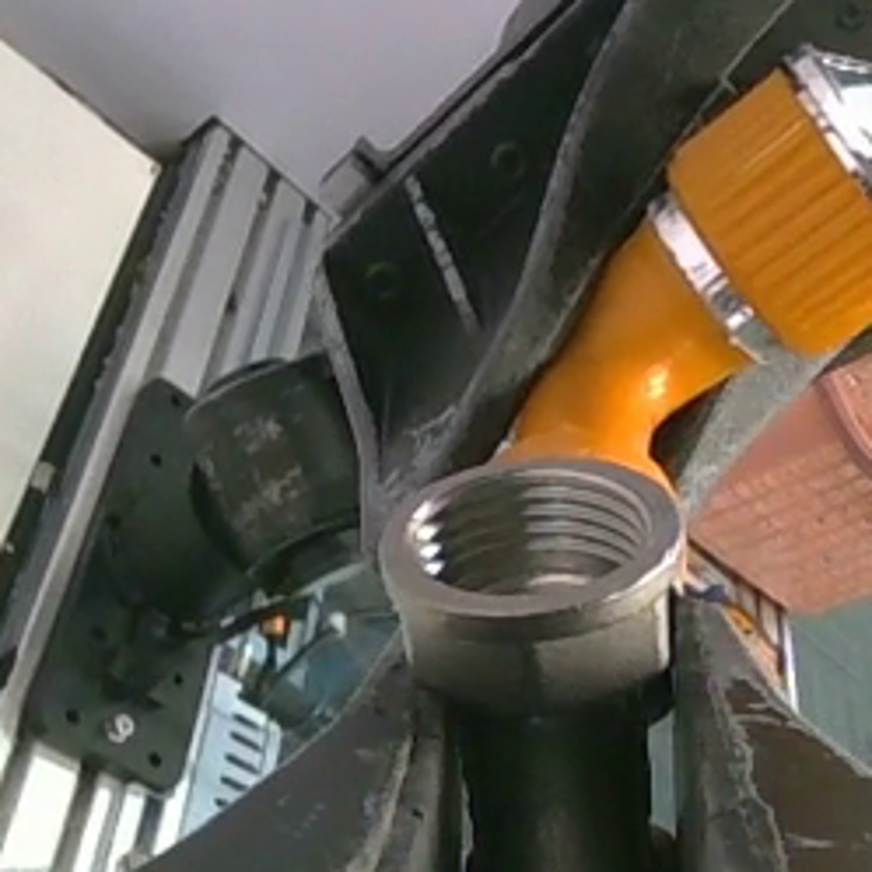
Q: If a hand at the photo's centre reaches for the grey hex-ended fitting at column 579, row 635, does it go left or right? Return JSON.
A: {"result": "right"}
Q: With sorted(objs, key=lambda o: o.x), would the grey hex-ended fitting appear after or before a detection at the image's centre column? Return JSON.
A: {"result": "after"}
